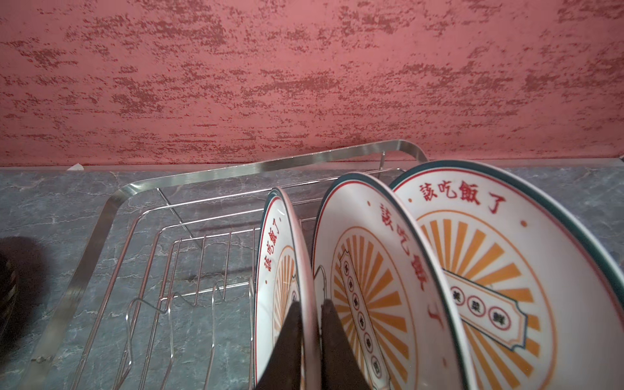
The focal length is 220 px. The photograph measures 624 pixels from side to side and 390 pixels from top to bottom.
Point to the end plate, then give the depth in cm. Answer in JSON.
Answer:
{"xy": [274, 283], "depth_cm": 20.1}

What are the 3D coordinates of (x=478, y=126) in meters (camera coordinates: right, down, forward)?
(0.249, -0.086, 0.320)

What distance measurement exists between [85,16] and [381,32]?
0.313 meters

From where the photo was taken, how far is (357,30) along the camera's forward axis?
0.231 m

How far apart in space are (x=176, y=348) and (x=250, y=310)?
8.1cm

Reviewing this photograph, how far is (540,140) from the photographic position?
1.111 ft

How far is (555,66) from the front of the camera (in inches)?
10.01

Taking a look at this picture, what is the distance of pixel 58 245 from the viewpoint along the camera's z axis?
0.310 metres

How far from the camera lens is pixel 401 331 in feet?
0.390

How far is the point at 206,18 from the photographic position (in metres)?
0.227

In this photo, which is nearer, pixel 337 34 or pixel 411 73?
pixel 337 34

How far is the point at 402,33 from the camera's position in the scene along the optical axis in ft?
0.759

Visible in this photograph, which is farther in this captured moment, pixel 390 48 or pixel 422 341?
pixel 390 48

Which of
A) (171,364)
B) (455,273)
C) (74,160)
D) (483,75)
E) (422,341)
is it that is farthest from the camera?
(74,160)

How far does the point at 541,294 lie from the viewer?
107 millimetres

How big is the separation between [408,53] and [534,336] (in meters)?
0.253

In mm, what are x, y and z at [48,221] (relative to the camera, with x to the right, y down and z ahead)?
(-398, 45, 335)

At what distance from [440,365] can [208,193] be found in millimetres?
336
